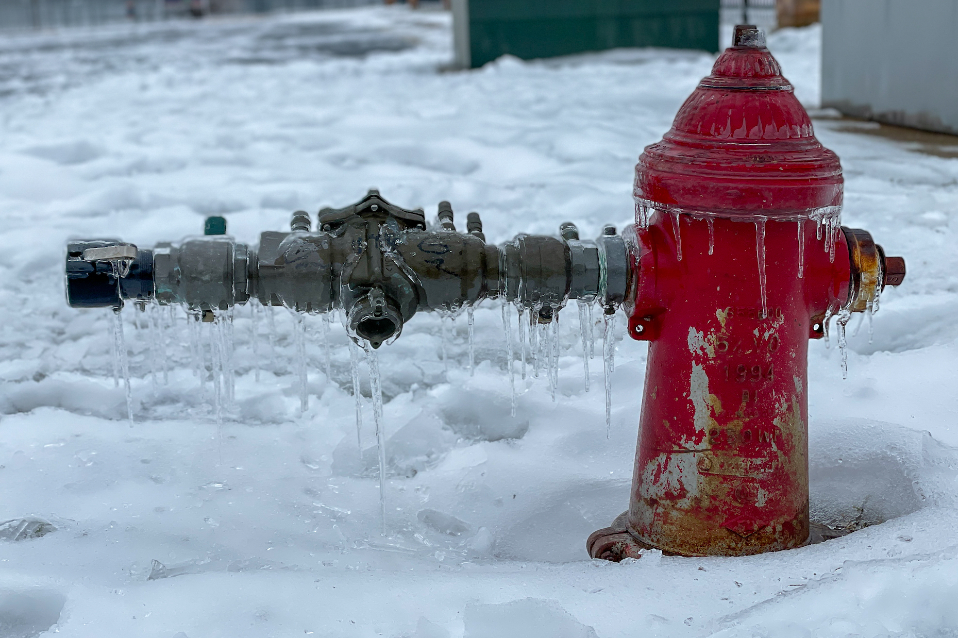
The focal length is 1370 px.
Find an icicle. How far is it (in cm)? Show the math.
Location: (380, 429)
Endpoints: (368, 343), (385, 533)
Size in pixels = √((385 - 368)² + (533 - 343)²) = 191 px
True size ≈ 28.9 cm
Depth = focal length · true size / size in pixels = 1370 · 28.9 / 191 = 207.3 cm
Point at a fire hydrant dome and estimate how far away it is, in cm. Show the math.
Location: (741, 147)
Endpoints: (640, 160), (814, 137)
Size in pixels = √((814 - 640)² + (160 - 137)²) = 176 px
True size ≈ 24.2 cm
Depth = focal length · true size / size in pixels = 1370 · 24.2 / 176 = 188.4 cm
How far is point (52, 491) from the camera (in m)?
2.210
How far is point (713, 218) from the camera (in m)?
1.900
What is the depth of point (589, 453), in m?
2.360
